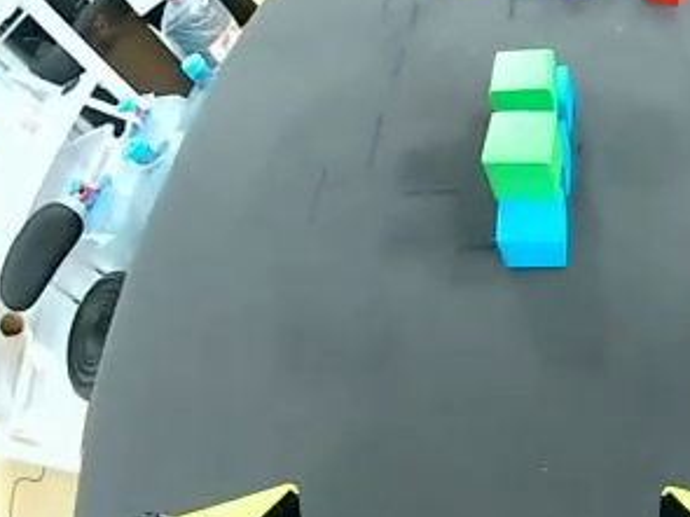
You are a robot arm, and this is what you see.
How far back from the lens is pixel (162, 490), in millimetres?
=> The camera is 283 millimetres from pixel (162, 490).
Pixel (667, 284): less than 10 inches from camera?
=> Yep
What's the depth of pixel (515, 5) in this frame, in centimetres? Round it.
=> About 33 centimetres from the camera.
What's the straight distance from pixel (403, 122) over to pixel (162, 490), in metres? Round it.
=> About 0.29 metres, straight-line.
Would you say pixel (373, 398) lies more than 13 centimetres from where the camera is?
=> Yep
